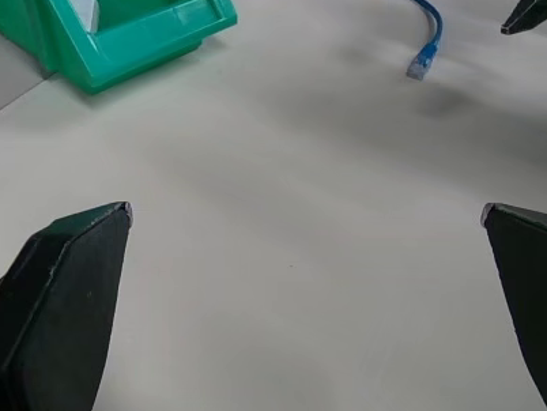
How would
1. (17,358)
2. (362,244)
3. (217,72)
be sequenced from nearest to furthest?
(17,358), (362,244), (217,72)

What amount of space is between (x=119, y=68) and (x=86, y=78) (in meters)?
0.019

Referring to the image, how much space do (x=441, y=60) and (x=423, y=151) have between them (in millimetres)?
112

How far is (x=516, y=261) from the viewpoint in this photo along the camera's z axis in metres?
0.094

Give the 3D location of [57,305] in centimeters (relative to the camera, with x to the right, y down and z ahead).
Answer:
(-2.8, 1.3, 7.0)

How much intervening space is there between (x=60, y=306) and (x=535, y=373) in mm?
73

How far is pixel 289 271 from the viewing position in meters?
0.235

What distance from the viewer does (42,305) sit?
0.217 feet

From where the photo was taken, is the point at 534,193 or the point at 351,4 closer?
the point at 534,193

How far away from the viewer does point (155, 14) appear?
1.062 feet

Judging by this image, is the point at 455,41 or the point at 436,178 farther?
the point at 455,41

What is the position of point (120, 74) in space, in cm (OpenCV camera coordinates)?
(-9.1, -7.8, 31.3)

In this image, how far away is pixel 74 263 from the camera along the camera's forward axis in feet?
0.247

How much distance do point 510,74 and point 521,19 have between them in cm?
10.3

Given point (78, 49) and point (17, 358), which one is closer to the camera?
point (17, 358)

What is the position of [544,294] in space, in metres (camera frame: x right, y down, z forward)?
(0.043, 0.014, 0.085)

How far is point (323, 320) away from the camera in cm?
21.7

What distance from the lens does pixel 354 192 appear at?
0.277 m

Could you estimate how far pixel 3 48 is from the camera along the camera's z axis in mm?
342

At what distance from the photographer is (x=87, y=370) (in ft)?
0.259

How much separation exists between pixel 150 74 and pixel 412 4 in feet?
0.769

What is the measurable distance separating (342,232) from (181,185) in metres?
0.085

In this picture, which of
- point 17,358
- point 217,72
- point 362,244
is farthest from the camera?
point 217,72
